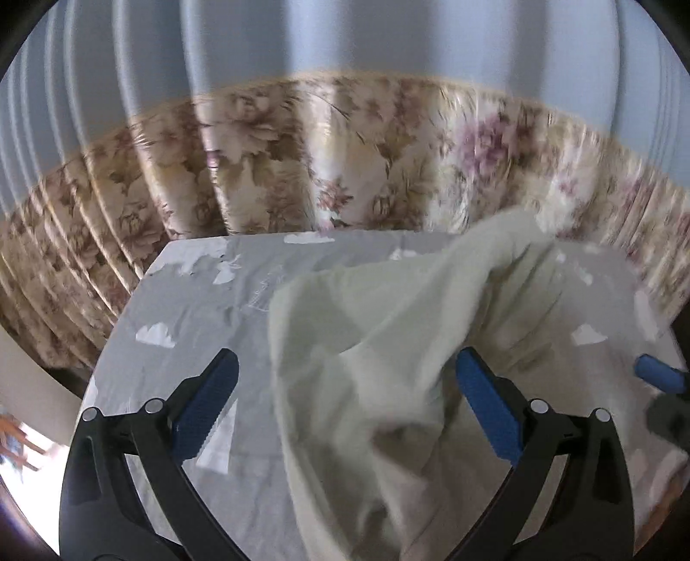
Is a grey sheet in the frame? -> yes
